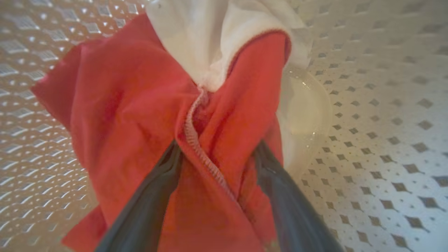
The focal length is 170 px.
### Between pixel (62, 207) and pixel (48, 206), how far is it in inches?
0.6 inches

### Along the viewing direction, how far away is pixel (293, 113)?
A. 1.8 inches
B. 6.5 inches
C. 3.4 inches
D. 1.0 inches
B

### Please report the distance between the lens and pixel (45, 209).
A. 1.2 inches
B. 1.9 inches
C. 3.2 inches
D. 5.4 inches
D

### camera to pixel (48, 206) distance pls
A. 3.2 inches
B. 5.5 inches
B

### distance pixel (312, 156) and pixel (45, 209)
A. 9.7 inches
B. 21.2 inches
C. 14.3 inches
D. 6.5 inches
A

### If I drew a straight line from pixel (293, 113) to pixel (297, 171), how long would it be?
A. 1.0 inches
B. 3.9 inches
C. 1.5 inches
D. 2.4 inches
D

### i need the depth for pixel (62, 207)
A. 11.4 inches
B. 6.0 inches
C. 3.1 inches
B

### Give me the range from the camera to pixel (297, 171).
A. 3.6 inches
B. 7.0 inches
C. 1.9 inches
D. 13.5 inches
B

